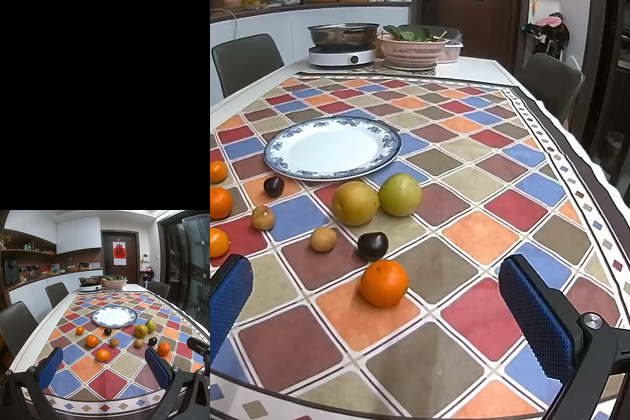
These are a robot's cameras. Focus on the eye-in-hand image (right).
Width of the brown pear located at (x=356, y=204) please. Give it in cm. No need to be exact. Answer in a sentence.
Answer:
It's about 5cm across.
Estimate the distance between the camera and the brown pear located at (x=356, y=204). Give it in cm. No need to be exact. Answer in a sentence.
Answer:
It's roughly 31cm from the lens.
